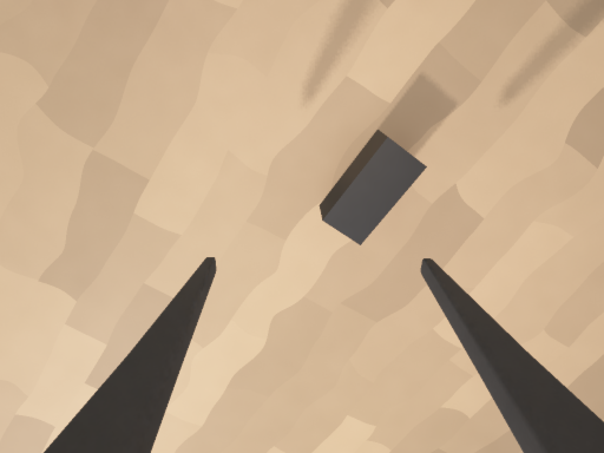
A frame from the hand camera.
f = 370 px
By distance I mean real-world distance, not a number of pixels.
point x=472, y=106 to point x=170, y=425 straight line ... 25.4 centimetres
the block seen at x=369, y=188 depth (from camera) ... 15.9 centimetres
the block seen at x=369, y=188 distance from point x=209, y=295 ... 10.5 centimetres
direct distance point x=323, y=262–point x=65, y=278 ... 13.6 centimetres
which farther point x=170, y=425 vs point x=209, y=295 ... point x=170, y=425
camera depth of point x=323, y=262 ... 19.6 centimetres
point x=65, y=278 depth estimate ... 19.5 centimetres
